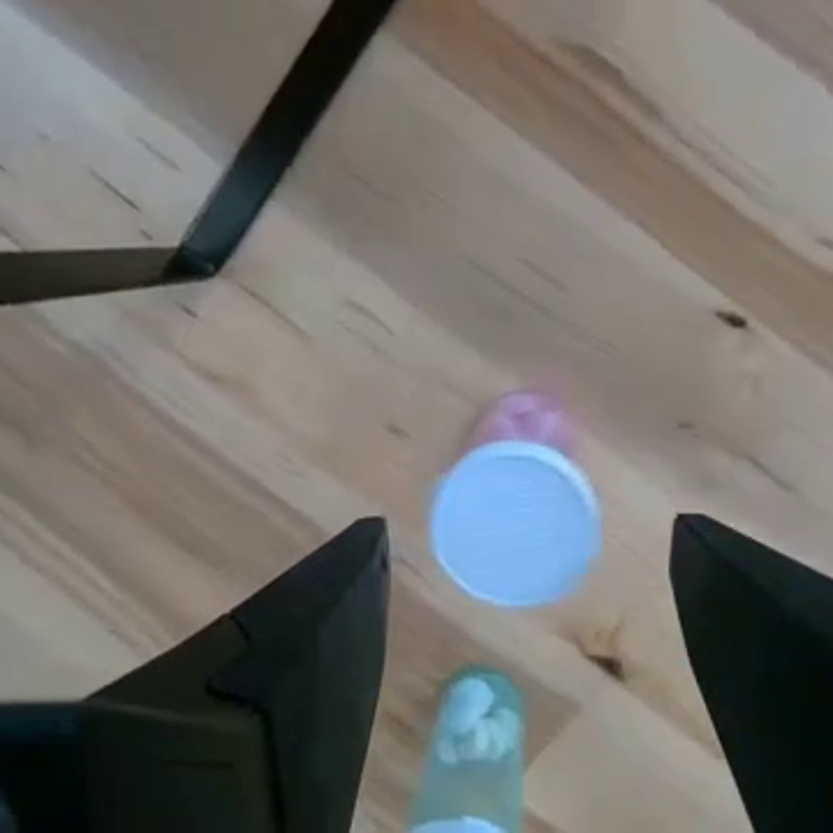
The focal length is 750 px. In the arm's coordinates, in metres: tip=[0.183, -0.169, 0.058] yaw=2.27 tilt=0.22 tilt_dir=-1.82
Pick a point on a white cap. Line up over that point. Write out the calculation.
White cap: at (514, 512)
Going straight down, the gripper lands at: (546, 526)
Error right in the picture ≈ -0.004 m
Error up in the picture ≈ 0.002 m
Picture right, in the arm's axes = (cos(yaw), sin(yaw)) = (cos(2.27), sin(2.27)) = (-0.644, 0.765)
Picture up, in the arm's axes = (-sin(yaw), cos(yaw)) = (-0.765, -0.644)
Move = error right × picture right + error up × picture up = -0.004 × (-0.644, 0.765) + 0.002 × (-0.765, -0.644) = (0.001, -0.004) m
Goal = tip + move = (0.183, -0.169) + (0.001, -0.004) = (0.184, -0.173) m
Distance to move = √(0.001² + (-0.004)²) = 0.004 m
Lined up before the move (within 0.02 m)? 0.004 < 0.02, so yes
